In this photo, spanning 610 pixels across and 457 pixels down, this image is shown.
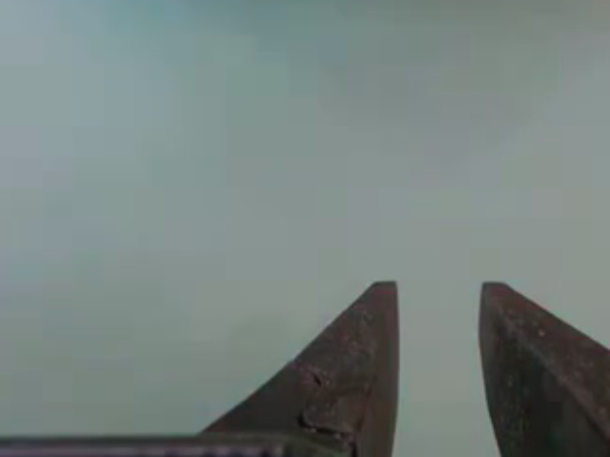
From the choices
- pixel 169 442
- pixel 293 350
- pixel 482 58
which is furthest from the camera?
pixel 482 58

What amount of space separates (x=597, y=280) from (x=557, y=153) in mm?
46

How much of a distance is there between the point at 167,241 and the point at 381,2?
110 millimetres

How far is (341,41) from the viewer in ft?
0.666

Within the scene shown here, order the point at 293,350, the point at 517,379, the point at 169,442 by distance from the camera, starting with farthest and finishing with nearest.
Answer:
the point at 293,350 > the point at 517,379 > the point at 169,442

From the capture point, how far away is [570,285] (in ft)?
0.638

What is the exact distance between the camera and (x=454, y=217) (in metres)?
0.193

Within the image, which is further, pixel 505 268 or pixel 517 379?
pixel 505 268

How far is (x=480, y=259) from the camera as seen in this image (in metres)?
0.191

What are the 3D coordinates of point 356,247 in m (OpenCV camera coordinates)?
(0.016, 0.006, 0.183)

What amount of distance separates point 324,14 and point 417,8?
0.035 m

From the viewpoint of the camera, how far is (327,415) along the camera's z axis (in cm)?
6.3

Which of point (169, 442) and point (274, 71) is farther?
point (274, 71)

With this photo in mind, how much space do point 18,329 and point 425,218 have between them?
114 millimetres

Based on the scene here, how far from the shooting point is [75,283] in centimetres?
16.6

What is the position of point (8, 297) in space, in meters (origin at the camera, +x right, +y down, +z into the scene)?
(-0.072, 0.017, 0.162)

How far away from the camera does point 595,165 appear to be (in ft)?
0.690

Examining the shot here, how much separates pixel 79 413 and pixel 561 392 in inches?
4.94

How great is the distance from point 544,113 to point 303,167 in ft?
0.303

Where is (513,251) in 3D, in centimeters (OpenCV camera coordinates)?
(6.7, 0.7, 19.4)

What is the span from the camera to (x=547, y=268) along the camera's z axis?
0.194 meters

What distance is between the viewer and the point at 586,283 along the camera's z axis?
196mm

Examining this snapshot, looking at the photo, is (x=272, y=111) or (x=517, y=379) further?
(x=272, y=111)
